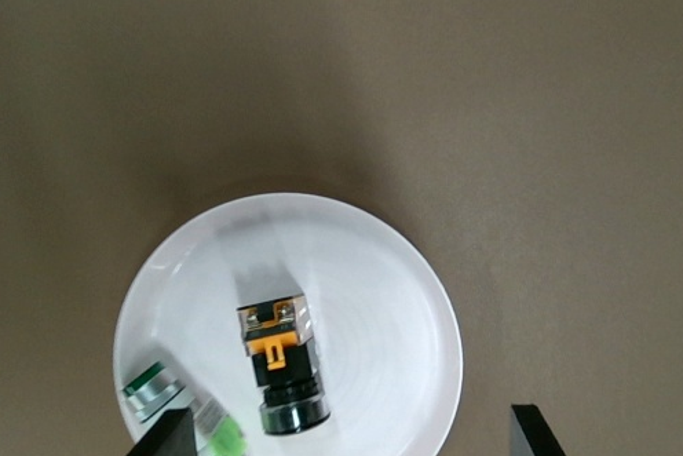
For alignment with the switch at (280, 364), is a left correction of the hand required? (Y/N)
Y.

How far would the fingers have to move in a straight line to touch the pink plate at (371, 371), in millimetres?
128 mm.

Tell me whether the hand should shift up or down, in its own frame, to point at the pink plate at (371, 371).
Down.

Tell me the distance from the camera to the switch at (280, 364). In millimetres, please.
255 mm.

